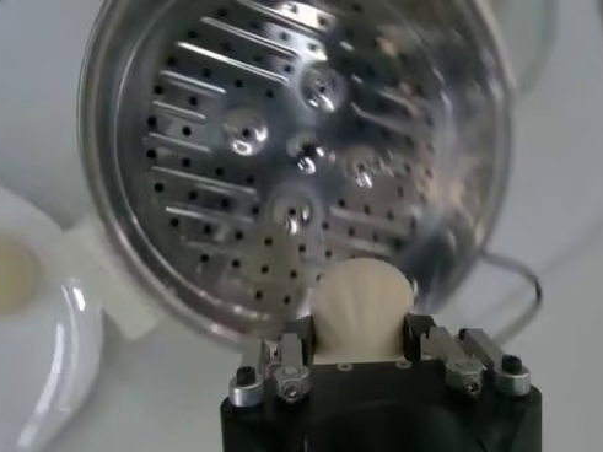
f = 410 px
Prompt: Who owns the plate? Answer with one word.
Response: Unknown

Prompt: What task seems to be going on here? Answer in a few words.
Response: Moving a bun-like item to or from a steamer

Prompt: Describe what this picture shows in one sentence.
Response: A gripper holds a pale, rounded item that looks like a bun over a shiny round metal pan with holes in it, with part of a white plate at the left.

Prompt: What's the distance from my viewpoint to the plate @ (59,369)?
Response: 45.0 cm, roughly.

